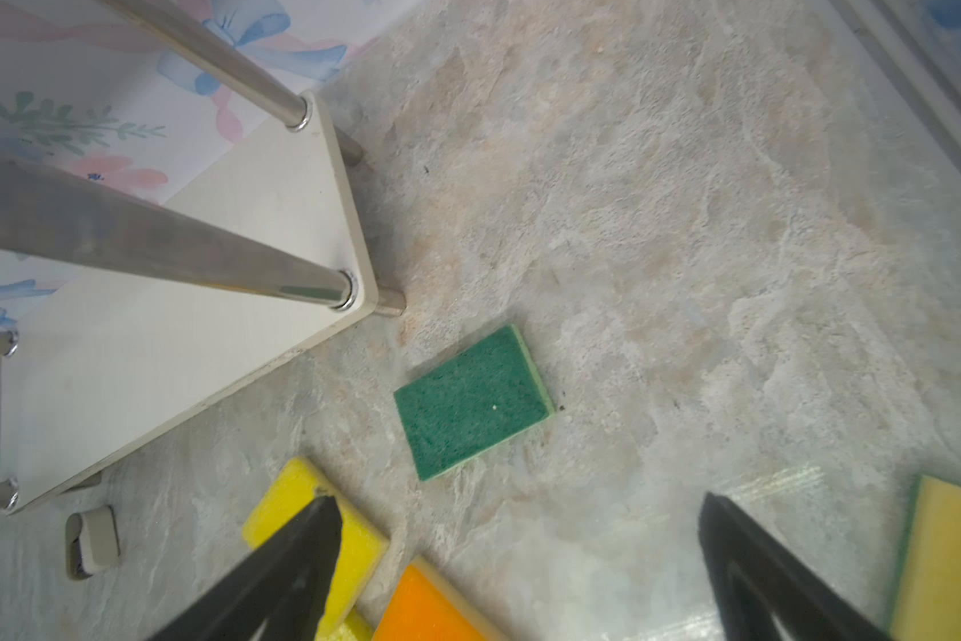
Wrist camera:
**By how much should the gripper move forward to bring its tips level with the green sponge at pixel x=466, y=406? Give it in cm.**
16.6 cm

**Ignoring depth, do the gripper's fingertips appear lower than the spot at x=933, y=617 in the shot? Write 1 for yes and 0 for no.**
0

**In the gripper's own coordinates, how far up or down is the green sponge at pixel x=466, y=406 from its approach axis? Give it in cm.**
down: 11.3 cm

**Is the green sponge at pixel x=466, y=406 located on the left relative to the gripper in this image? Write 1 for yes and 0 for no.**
1

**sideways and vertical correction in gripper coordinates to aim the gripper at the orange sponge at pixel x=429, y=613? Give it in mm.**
left: 64 mm, then down: 231 mm

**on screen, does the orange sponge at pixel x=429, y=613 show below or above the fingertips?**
below

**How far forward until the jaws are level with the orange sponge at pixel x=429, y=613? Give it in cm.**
9.2 cm

